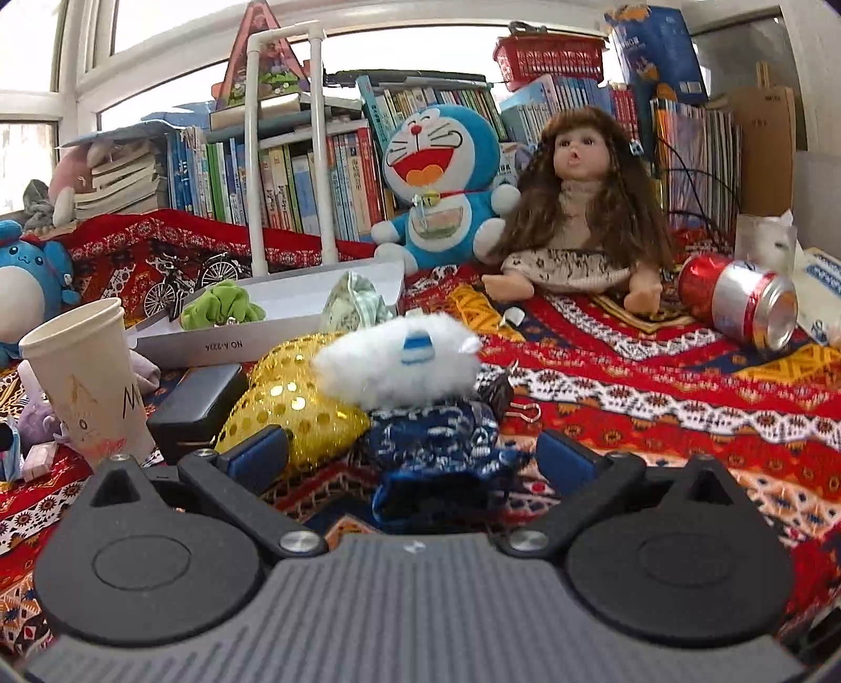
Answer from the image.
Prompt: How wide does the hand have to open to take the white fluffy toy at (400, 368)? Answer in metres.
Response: Approx. 0.039 m

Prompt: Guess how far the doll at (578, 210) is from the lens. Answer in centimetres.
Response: Approx. 38.2 cm

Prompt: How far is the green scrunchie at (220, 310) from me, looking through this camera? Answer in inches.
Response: Approx. 13.2 in

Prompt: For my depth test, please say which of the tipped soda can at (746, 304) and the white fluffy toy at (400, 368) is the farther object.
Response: The tipped soda can

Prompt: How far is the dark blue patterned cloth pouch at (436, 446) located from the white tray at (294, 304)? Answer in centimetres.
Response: Approx. 36.6 cm

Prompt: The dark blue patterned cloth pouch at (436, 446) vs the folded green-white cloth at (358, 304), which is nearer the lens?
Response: The dark blue patterned cloth pouch

